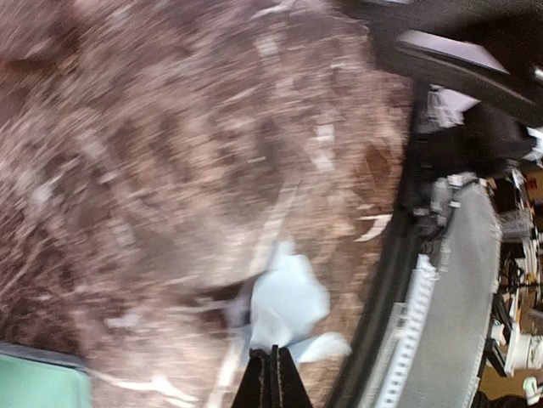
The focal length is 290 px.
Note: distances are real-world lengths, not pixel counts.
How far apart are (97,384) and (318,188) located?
0.207 metres

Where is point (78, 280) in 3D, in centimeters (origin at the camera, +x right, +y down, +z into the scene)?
(-9.6, 3.9, 12.7)

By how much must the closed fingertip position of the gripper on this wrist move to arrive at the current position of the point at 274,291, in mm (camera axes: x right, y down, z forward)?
(4, 4, 98)

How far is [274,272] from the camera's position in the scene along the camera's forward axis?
0.194 metres

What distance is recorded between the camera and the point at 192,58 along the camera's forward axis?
185mm

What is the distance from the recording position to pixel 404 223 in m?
0.298

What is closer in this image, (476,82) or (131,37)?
(476,82)

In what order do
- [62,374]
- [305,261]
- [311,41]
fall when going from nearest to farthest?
[62,374]
[305,261]
[311,41]

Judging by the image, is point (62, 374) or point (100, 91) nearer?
point (62, 374)

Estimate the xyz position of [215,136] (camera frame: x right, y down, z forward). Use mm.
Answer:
(-32, -45, 186)

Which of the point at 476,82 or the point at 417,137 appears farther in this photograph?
the point at 417,137

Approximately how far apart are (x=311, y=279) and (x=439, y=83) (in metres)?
0.166

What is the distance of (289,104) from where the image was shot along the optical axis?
9.00 inches

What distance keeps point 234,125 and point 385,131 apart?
0.199m

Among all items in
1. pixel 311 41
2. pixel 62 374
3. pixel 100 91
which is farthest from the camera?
pixel 311 41

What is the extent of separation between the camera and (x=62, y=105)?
132 mm

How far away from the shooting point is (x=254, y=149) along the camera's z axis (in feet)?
0.661

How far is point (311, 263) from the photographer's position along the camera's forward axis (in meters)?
0.215

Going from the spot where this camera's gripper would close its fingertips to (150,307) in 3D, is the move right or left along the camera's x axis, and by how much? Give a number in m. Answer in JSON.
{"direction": "left", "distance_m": 0.065}

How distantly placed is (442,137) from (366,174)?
13.0 centimetres

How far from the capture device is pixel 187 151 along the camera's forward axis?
17.4 cm

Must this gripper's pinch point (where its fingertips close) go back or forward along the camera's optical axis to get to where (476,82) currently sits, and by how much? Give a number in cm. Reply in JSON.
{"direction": "back", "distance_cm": 2.2}

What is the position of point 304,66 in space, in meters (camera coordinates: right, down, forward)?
(0.037, -0.128, 0.249)

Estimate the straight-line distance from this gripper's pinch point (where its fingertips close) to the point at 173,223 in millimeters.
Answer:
98

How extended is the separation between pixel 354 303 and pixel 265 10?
0.280m

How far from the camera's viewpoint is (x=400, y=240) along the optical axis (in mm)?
290

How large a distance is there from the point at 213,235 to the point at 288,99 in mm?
129
